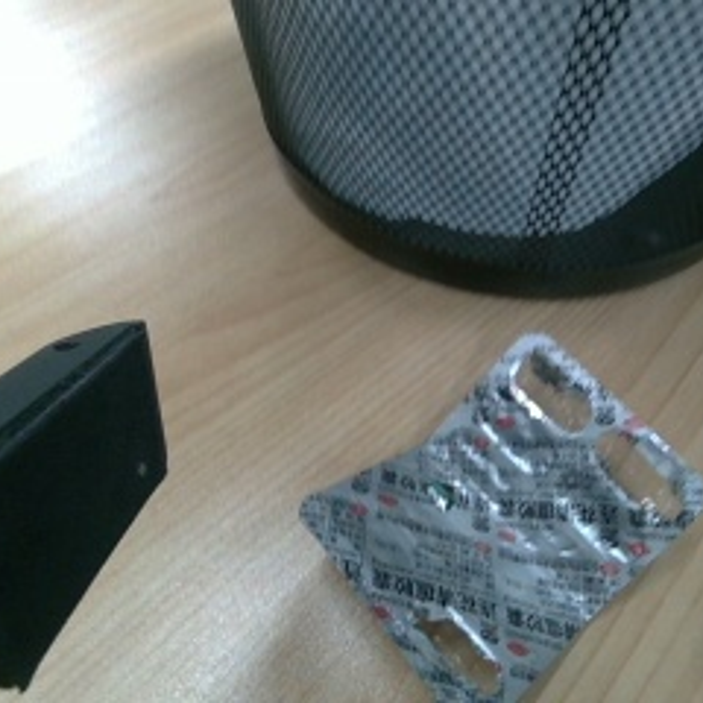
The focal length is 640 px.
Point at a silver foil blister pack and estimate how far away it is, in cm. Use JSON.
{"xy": [487, 534], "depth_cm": 14.9}
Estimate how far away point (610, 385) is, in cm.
18.0
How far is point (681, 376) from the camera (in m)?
0.182
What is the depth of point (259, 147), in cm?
22.7
